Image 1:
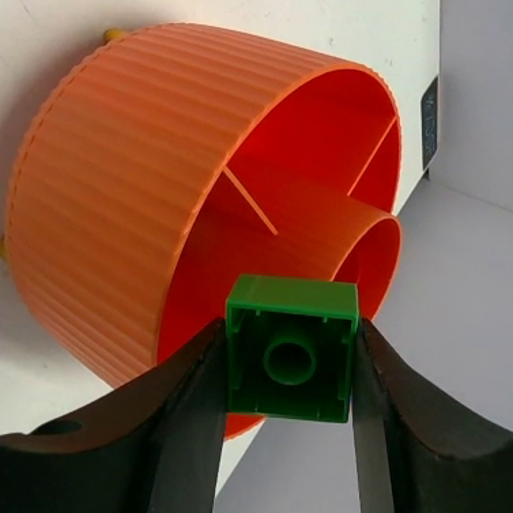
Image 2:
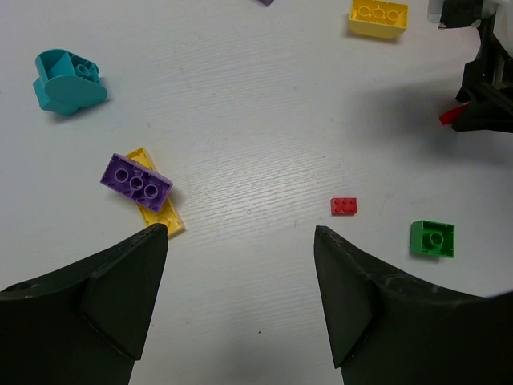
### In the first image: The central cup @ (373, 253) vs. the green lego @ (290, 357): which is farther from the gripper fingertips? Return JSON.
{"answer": "central cup"}

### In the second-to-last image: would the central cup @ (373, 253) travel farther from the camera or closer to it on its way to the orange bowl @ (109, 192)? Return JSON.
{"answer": "closer"}

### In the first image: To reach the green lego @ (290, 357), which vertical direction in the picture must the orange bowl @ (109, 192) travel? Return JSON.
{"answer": "down"}

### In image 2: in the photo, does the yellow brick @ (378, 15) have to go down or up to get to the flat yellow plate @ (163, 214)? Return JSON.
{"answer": "down"}

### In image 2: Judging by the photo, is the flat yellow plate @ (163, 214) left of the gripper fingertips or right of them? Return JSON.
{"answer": "left"}

